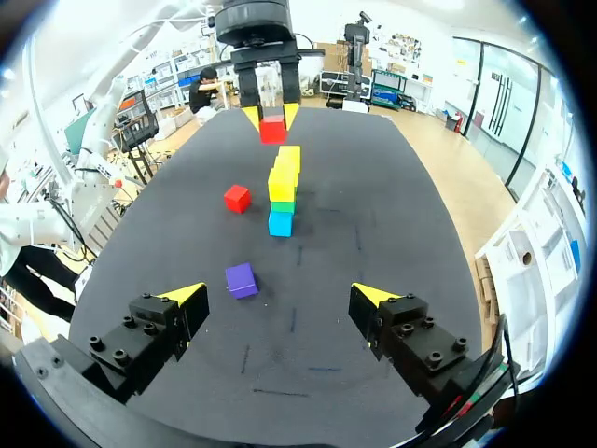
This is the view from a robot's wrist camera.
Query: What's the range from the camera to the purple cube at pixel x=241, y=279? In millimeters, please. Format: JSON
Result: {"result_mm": 209}
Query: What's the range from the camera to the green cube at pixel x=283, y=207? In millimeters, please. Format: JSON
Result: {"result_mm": 262}
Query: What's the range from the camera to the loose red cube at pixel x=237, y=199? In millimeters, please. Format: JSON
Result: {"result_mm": 298}
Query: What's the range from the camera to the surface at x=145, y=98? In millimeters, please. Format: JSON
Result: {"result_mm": 1257}
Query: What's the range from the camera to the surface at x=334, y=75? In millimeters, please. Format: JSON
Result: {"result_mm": 2785}
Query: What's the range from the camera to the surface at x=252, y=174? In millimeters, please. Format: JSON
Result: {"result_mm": 388}
